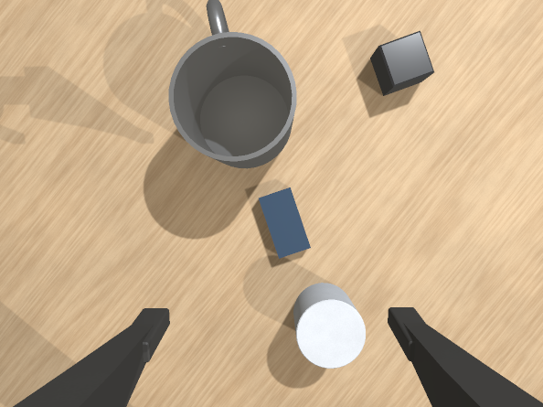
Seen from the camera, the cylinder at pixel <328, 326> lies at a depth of 302 mm.
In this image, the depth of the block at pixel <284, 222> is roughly 340 mm.
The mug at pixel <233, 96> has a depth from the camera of 349 mm.
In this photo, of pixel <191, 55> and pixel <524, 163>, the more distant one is pixel <524, 163>.
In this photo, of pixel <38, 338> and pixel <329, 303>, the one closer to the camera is pixel <329, 303>.
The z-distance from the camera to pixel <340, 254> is 356 mm.
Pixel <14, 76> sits 356 mm from the camera.
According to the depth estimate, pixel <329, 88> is 351 mm from the camera.
